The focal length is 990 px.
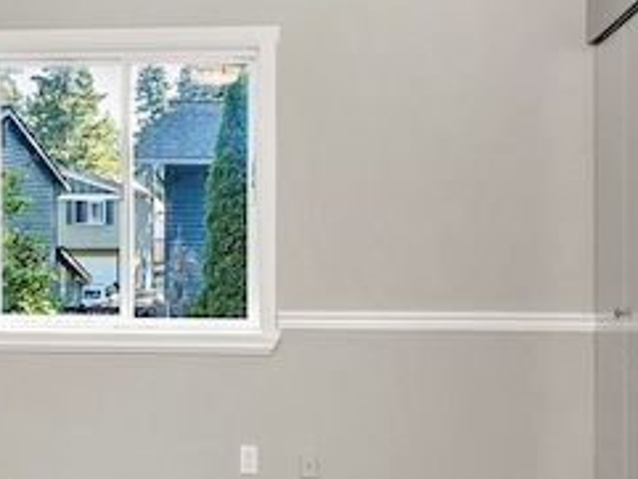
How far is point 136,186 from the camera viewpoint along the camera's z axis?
414 centimetres

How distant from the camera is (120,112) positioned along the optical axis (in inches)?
162

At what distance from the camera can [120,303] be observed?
4124 mm

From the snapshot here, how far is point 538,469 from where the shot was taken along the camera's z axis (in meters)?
3.89

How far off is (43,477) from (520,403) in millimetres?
1960

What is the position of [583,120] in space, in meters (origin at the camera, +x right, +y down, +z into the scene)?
(1.02, -0.46, 3.91)

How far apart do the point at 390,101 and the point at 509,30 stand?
0.53m

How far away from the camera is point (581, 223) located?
3902mm

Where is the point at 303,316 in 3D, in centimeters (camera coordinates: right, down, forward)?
(-6, 31, 397)

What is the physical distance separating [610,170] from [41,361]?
2348 mm

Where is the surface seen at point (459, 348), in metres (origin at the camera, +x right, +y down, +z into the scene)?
(0.56, 0.43, 3.93)

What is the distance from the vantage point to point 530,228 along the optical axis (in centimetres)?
392

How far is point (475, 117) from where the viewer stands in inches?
155

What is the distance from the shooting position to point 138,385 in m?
4.00

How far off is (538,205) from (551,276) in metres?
0.29

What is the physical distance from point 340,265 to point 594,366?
42.1 inches

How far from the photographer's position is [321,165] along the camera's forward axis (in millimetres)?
3966

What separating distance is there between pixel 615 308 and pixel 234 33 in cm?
181
